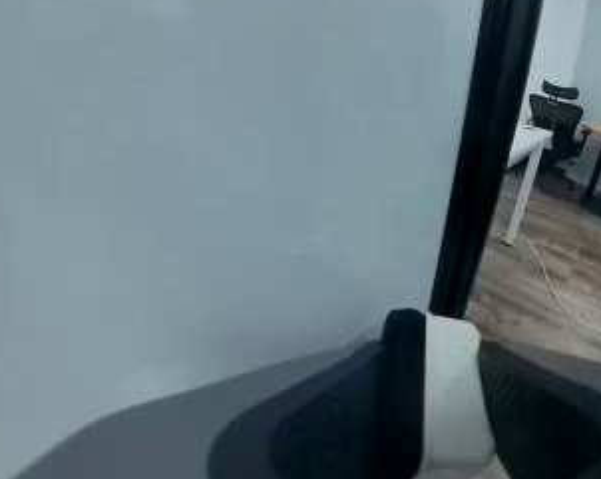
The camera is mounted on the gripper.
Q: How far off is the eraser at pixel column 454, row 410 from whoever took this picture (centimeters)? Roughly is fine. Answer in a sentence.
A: From the lens, the eraser at pixel column 454, row 410 is about 9 cm away.
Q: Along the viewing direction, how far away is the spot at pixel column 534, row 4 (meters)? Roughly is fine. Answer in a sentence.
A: The range from the camera to the spot at pixel column 534, row 4 is 0.08 m.
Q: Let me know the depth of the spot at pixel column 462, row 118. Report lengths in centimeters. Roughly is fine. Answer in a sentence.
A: The spot at pixel column 462, row 118 appears at a camera distance of 10 cm.
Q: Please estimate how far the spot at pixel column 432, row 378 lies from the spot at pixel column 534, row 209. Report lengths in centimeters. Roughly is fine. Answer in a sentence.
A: The segment joining the spot at pixel column 432, row 378 and the spot at pixel column 534, row 209 has a length of 256 cm.
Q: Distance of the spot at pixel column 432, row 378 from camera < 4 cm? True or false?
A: false
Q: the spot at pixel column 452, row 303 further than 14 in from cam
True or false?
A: false
